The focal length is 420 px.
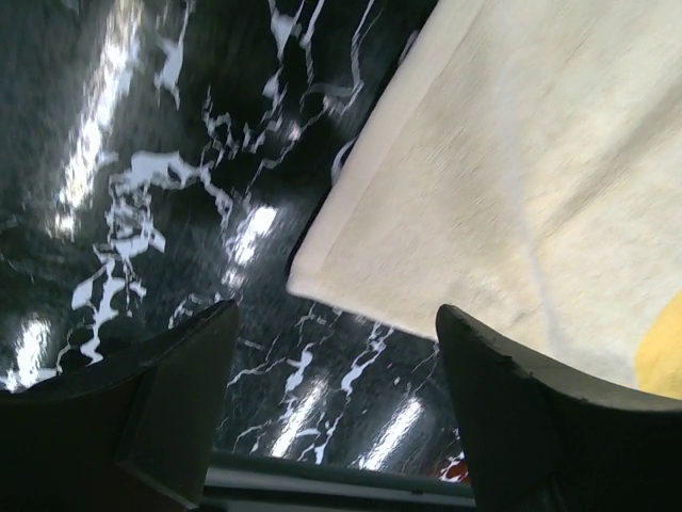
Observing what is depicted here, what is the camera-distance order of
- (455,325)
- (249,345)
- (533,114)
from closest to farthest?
1. (455,325)
2. (533,114)
3. (249,345)

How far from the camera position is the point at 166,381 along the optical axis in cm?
8.8

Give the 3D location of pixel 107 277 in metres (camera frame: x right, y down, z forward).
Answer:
(-0.103, 0.008, 0.181)

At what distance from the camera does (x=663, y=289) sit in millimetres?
276

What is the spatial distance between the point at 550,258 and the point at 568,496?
7.45 inches

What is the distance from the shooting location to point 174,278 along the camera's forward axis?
0.621 feet

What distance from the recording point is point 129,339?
0.20 m

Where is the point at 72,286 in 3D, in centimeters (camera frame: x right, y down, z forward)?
(-11.7, 1.2, 17.9)

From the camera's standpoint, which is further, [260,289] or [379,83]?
[260,289]

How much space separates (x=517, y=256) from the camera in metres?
0.23

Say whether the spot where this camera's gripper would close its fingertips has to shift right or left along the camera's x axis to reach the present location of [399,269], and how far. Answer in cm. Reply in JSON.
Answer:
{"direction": "right", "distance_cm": 3.1}

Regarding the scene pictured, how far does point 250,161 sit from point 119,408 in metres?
0.12

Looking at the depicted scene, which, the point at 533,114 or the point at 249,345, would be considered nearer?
the point at 533,114

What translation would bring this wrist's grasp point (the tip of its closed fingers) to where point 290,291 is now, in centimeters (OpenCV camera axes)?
(-2.4, -0.3, 5.8)

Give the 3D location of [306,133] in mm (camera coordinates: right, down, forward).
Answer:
(-15, -52, 172)

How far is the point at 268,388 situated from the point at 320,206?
11.3 centimetres

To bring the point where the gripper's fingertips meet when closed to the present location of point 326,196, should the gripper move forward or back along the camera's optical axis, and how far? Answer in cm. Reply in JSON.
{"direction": "forward", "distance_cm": 3.9}

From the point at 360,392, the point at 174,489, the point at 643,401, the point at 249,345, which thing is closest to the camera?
the point at 643,401

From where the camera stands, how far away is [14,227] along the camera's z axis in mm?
162

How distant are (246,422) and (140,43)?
0.20m

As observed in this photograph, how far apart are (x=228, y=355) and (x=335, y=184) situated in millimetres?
89

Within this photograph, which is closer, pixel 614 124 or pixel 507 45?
pixel 507 45

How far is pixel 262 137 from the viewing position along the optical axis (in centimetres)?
16.9

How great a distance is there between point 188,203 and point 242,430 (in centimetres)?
14.5

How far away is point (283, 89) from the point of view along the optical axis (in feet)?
0.53

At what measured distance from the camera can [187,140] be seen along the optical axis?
0.16 metres

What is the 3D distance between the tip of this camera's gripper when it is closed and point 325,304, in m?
0.07
